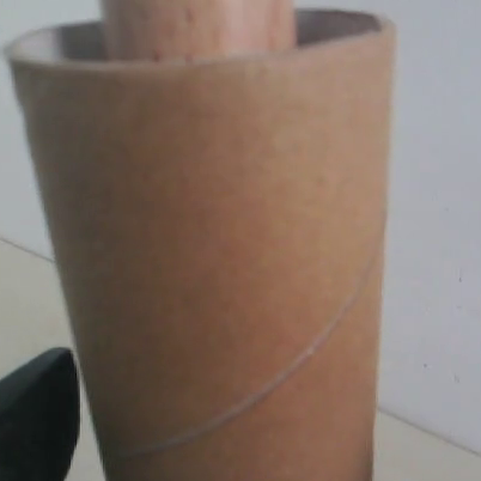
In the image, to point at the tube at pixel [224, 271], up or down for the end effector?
up
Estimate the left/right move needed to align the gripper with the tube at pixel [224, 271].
left by 0.009 meters
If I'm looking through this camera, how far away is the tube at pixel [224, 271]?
0.067 meters
